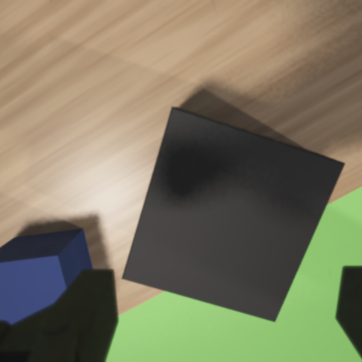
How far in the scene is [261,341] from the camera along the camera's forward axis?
0.217 meters

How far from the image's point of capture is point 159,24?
0.171 metres

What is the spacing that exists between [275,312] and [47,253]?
0.126 m

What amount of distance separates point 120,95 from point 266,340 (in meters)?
0.196

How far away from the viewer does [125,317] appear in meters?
0.217

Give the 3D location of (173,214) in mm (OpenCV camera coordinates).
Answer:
(-4, 16, 143)

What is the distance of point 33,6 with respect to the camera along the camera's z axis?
0.172m

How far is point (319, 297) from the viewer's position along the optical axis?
8.12 inches

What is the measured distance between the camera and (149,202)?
14.2 centimetres

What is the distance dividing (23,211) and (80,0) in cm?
13.2

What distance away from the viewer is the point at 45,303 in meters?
0.173

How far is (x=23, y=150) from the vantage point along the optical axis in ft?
0.629

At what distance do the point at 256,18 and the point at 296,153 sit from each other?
0.284 feet

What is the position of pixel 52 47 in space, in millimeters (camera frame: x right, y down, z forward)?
(-74, -76, 177)

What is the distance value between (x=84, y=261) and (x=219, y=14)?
0.557ft

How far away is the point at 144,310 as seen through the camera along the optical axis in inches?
8.46

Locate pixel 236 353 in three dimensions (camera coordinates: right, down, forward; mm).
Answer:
(41, 127, 220)
